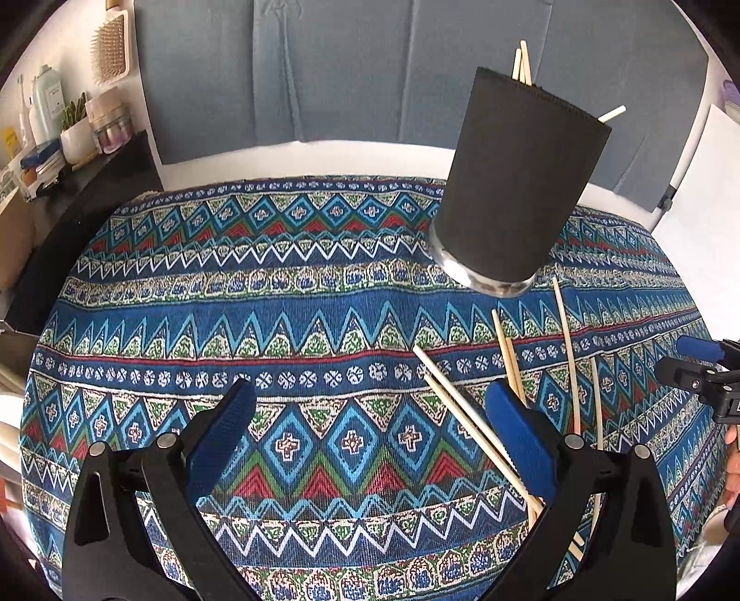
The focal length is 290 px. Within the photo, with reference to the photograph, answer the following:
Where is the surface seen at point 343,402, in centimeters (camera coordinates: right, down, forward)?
(-1.5, 6.0, 16.2)

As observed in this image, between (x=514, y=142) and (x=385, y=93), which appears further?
(x=385, y=93)

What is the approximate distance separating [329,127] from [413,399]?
14.59 inches

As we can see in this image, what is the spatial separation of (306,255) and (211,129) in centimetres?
29.5

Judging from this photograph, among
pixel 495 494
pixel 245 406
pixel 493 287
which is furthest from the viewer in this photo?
pixel 493 287

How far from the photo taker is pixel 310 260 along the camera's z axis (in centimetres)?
22.7

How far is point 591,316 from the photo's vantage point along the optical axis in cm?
22.3

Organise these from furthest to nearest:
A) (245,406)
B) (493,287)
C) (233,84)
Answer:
(233,84)
(493,287)
(245,406)

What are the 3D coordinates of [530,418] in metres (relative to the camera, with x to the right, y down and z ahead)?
(0.054, 0.039, 0.079)

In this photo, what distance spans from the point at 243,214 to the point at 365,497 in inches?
10.30

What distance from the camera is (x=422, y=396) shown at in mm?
169

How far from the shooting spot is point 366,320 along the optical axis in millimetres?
194

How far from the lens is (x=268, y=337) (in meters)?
0.18

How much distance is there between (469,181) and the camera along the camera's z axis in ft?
0.60

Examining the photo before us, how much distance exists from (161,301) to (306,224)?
0.15 m

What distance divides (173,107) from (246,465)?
45.7cm

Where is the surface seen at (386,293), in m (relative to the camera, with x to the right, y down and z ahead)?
(0.013, -0.006, 0.209)

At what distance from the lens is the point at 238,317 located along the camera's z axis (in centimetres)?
18.9

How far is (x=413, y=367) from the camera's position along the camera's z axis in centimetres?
18.1

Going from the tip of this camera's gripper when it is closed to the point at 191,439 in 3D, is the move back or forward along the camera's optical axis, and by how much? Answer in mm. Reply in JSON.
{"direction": "back", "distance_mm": 65}

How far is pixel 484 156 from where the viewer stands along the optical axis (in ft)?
0.53

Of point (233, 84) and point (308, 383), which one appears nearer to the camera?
point (308, 383)

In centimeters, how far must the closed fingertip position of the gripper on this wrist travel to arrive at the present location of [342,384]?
4.4

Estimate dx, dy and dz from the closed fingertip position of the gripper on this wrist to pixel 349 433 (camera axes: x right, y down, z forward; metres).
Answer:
(-0.011, 0.040, 0.019)

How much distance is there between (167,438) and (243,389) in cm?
4.0

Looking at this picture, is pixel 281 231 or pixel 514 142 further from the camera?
pixel 281 231

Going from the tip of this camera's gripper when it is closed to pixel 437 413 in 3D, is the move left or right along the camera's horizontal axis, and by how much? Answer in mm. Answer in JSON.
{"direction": "right", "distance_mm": 42}
